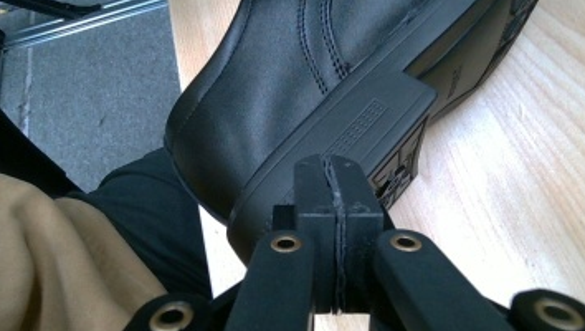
the heel block at pixel (359, 116) depth: 127 mm.
the point at (498, 90) camera depth: 205 mm.
closest to lens, the point at (323, 76) or the point at (154, 260): The point at (323, 76).
the point at (357, 201) range from camera: 81 mm.
the point at (285, 58) distance to camera: 144 mm.
